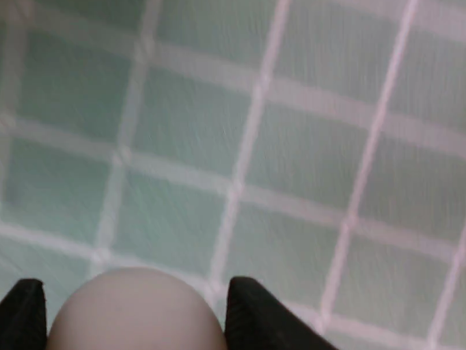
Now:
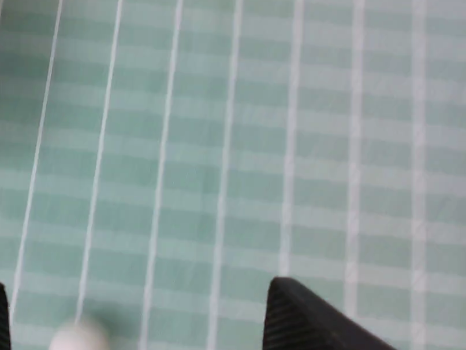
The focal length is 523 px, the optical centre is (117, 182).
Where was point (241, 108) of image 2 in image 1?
out of view
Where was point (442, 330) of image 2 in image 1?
out of view
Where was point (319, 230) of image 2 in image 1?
out of view
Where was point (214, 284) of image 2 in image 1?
out of view
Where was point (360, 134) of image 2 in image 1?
out of view
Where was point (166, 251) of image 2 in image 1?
out of view
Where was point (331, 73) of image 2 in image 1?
out of view
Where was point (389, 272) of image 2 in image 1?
out of view
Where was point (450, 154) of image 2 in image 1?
out of view
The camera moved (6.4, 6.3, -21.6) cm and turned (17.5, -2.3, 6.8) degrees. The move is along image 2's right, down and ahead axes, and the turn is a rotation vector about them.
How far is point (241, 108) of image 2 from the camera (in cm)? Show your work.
In image 1: out of view, so can't triangulate
Depth ~ 41.0 cm
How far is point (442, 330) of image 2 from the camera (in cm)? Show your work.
In image 1: out of view, so can't triangulate
Depth ~ 37.5 cm
